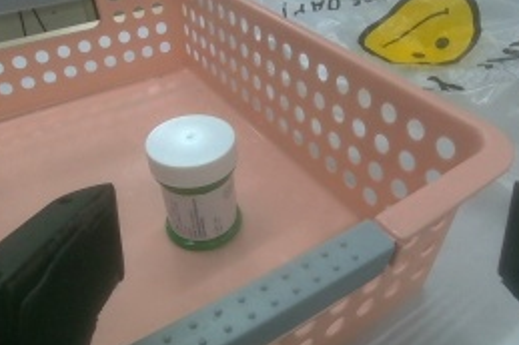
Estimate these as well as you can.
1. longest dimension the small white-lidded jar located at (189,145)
~6.6 centimeters.
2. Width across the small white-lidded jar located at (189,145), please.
~3.2 centimeters.
